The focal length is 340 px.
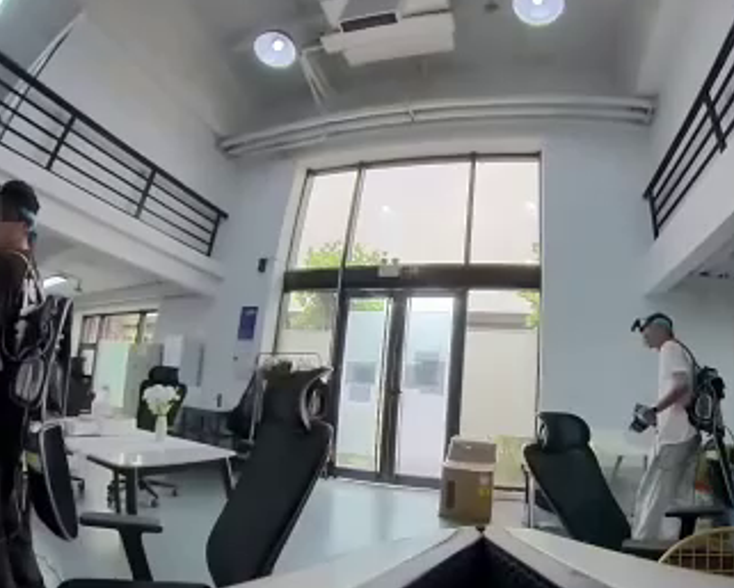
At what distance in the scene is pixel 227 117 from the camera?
19.556ft

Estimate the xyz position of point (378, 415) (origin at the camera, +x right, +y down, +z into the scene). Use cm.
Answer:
(10.1, 153.9, 428.7)

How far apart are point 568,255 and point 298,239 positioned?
3.961m

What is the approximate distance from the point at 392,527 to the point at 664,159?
4.797 metres

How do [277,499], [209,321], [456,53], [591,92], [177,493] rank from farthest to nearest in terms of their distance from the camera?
[209,321] → [456,53] → [591,92] → [177,493] → [277,499]

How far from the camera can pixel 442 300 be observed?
4378 mm

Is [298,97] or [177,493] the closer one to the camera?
[177,493]

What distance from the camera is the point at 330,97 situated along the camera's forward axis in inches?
218.24

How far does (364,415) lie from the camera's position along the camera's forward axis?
4384 mm

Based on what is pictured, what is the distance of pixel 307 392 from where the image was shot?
84.1 cm

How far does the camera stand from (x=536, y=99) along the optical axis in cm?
392.0

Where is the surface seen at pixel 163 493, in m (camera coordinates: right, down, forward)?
(-2.170, 1.857, 3.098)

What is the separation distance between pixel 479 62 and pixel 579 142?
6.517 feet

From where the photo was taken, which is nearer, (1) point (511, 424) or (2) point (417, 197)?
(1) point (511, 424)

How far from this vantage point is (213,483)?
3.717 meters

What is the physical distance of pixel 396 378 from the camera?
433.0 centimetres

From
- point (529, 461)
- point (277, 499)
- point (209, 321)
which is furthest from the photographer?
point (209, 321)

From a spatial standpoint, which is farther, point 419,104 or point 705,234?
point 419,104

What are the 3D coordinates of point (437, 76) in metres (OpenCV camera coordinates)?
(0.901, -3.385, 4.996)

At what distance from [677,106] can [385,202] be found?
400.4 cm

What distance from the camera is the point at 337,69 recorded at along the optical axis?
5.378m

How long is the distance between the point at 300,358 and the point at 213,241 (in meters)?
2.671

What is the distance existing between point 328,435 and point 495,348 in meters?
3.598
